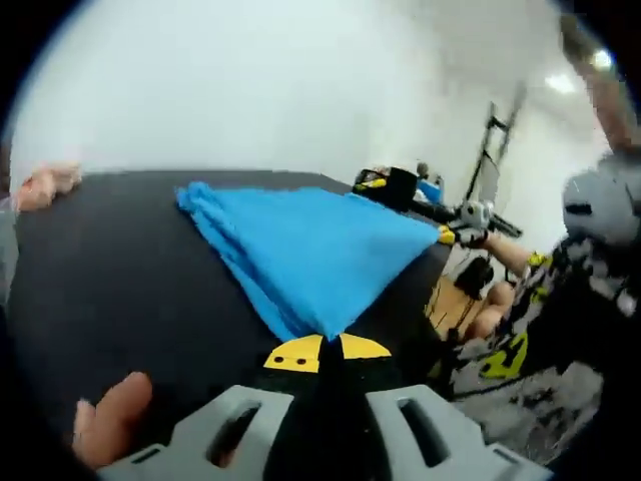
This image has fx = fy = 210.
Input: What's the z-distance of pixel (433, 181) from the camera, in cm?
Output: 212.7
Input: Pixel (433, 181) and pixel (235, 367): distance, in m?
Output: 2.511
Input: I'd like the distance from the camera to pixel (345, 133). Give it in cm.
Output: 99.8
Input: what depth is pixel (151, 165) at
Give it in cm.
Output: 43.1
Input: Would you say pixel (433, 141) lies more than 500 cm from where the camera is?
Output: Nope.
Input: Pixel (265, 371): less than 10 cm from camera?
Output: Yep.
